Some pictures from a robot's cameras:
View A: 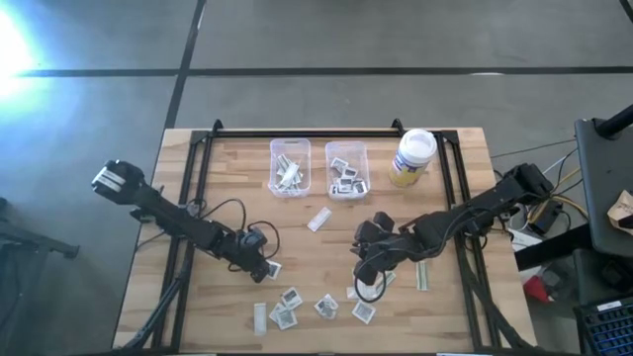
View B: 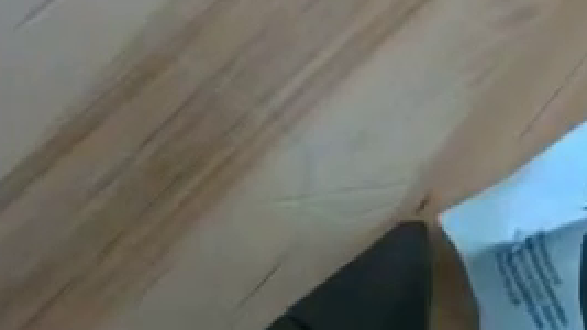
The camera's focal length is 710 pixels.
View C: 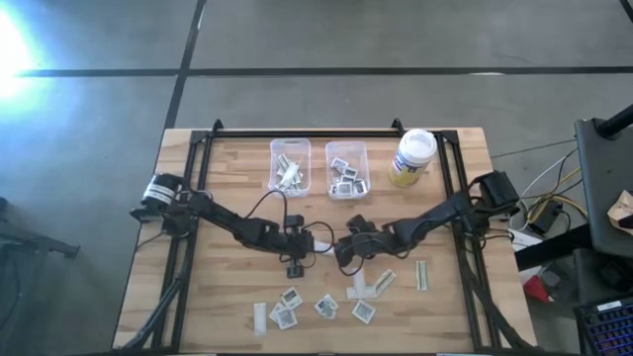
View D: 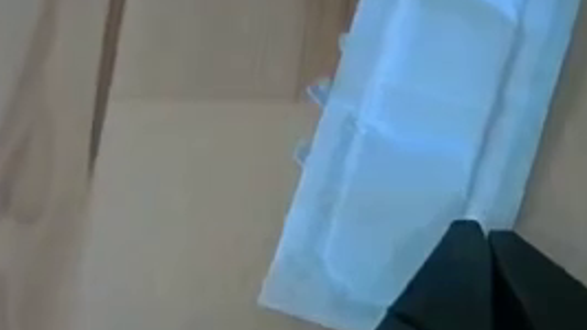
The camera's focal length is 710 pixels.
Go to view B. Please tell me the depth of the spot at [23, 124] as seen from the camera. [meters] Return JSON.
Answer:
{"value_m": 0.098}
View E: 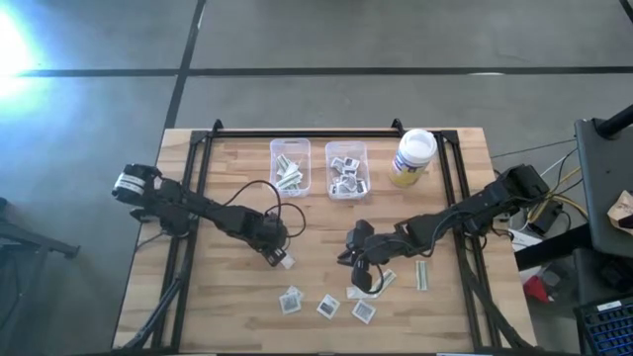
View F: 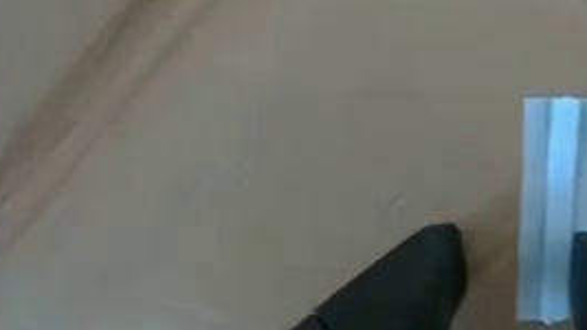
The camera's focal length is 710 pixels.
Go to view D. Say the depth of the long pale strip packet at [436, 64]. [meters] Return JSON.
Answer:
{"value_m": 0.096}
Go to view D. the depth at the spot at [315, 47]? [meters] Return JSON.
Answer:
{"value_m": 0.101}
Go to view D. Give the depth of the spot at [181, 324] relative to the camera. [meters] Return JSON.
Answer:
{"value_m": 0.095}
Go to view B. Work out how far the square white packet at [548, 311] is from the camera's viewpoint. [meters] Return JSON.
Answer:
{"value_m": 0.110}
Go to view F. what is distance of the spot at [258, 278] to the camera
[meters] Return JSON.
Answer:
{"value_m": 0.081}
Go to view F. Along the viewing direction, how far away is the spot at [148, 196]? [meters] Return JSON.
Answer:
{"value_m": 0.080}
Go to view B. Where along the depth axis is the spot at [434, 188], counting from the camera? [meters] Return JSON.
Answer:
{"value_m": 0.108}
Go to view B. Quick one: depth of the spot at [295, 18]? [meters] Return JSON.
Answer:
{"value_m": 0.103}
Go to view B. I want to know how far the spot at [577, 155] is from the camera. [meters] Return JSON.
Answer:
{"value_m": 0.110}
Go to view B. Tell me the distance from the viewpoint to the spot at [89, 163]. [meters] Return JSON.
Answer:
{"value_m": 0.100}
